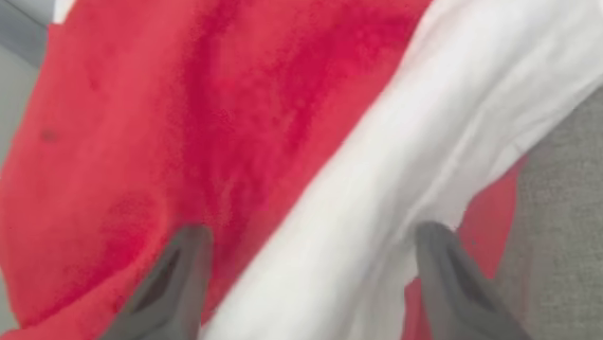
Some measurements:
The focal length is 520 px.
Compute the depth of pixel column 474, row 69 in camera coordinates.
109 mm
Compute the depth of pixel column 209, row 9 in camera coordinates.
123 mm
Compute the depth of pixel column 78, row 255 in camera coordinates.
108 mm
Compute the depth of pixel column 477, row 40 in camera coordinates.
111 mm
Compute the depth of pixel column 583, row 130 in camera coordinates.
147 mm
